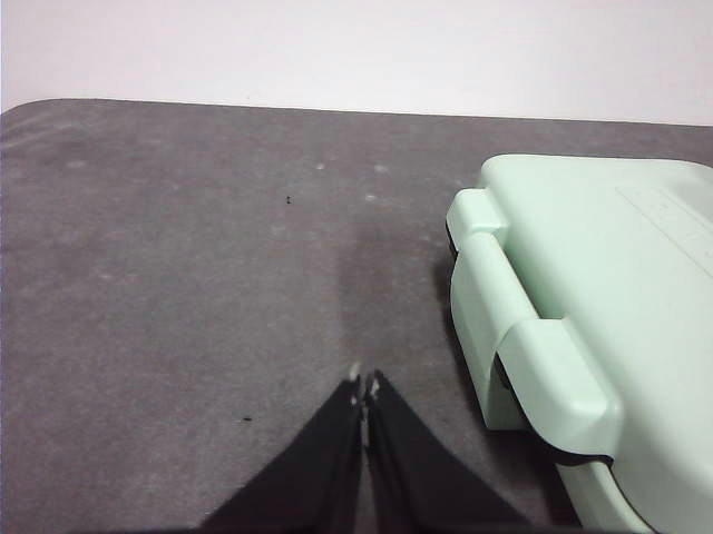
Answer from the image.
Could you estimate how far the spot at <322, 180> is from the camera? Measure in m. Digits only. 0.493
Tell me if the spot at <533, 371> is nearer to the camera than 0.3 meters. Yep.
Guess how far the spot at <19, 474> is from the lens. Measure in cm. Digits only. 21.8
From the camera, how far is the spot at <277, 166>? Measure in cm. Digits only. 51.5
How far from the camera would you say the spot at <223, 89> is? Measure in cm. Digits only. 66.2
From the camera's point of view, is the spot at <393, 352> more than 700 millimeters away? Nope.
